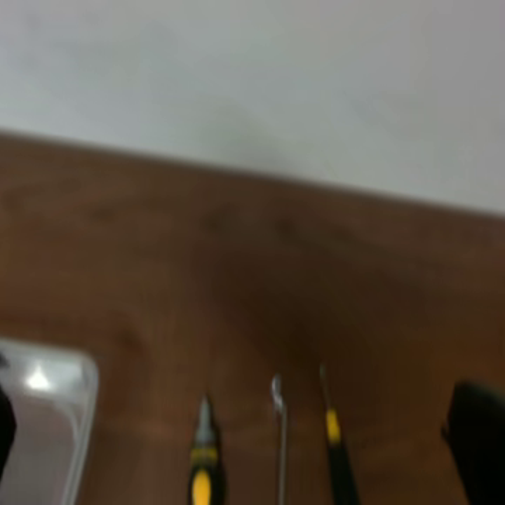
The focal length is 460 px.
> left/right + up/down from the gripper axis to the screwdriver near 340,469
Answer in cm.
Right 10.6 cm, down 29.4 cm.
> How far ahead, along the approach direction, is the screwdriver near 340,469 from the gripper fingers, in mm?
233 mm.
